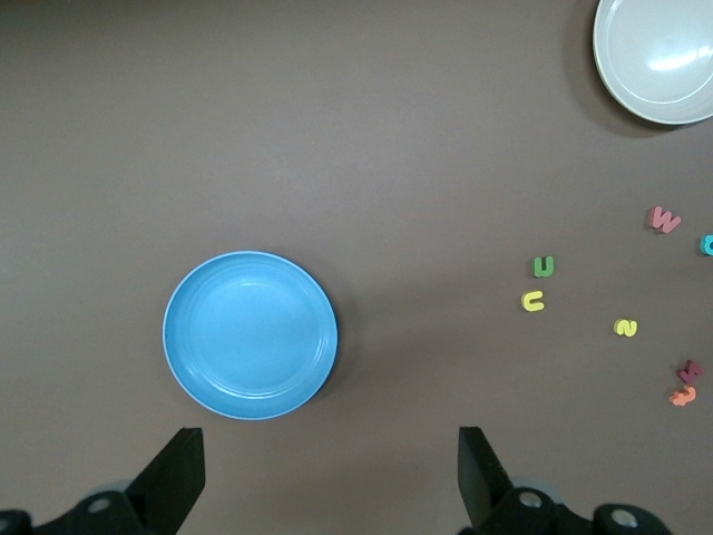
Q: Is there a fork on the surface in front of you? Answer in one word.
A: No
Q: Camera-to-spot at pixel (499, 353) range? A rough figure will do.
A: 530 mm
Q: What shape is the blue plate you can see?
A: The blue plate is round.
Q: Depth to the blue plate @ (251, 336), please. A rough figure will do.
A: 510 mm
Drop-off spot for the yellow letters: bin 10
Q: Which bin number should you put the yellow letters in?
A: The yellow letters should go in bin 10.
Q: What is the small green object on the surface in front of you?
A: It is a letter U.
